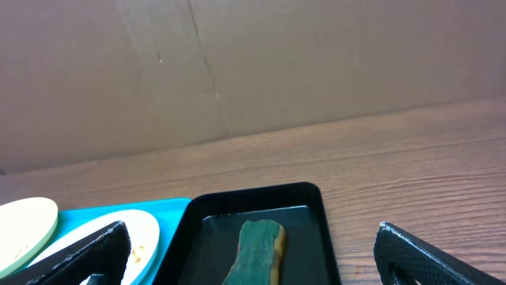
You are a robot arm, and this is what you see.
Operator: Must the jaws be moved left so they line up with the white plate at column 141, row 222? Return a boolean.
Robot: true
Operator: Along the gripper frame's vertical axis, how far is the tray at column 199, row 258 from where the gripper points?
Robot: down by 197 millimetres
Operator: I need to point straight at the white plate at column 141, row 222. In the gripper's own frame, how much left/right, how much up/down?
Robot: left by 167 millimetres; down by 200 millimetres
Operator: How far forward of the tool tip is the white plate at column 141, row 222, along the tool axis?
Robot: ~226 millimetres
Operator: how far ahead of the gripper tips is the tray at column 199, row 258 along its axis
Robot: ~160 millimetres
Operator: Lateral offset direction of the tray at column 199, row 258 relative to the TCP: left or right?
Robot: left
